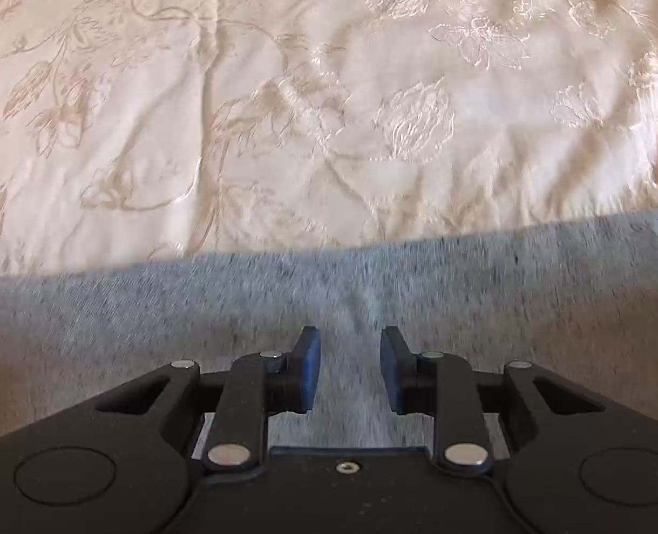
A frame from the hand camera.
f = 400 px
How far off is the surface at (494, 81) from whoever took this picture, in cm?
23.9
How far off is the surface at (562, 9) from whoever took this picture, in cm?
25.5
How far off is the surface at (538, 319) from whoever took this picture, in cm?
19.3
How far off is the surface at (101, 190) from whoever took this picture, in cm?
22.9
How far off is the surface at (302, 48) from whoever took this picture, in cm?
24.9
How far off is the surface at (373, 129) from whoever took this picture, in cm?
23.1
